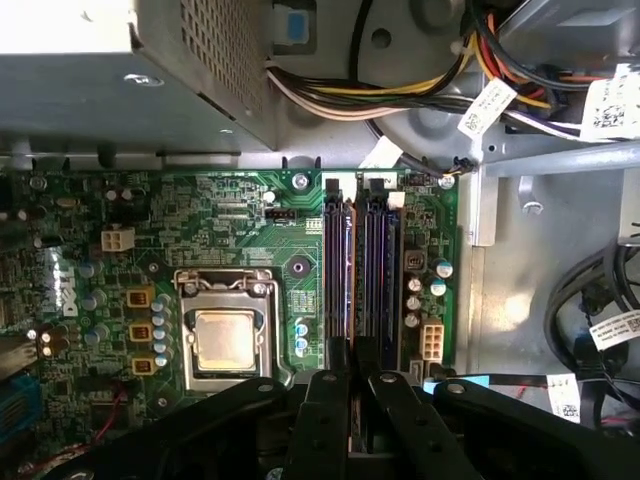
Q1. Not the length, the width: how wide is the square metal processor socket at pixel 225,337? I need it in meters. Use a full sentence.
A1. The width across the square metal processor socket at pixel 225,337 works out to 0.030 m.

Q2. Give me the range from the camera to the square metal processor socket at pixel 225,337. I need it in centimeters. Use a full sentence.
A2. From where the picture was taken, the square metal processor socket at pixel 225,337 is about 20.3 cm away.

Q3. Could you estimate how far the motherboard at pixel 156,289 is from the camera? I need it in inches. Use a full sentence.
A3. The distance between the lens and the motherboard at pixel 156,289 is 8.1 in.

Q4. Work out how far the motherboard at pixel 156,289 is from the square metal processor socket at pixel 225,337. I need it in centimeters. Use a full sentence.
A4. The motherboard at pixel 156,289 and the square metal processor socket at pixel 225,337 are 4.4 cm apart.

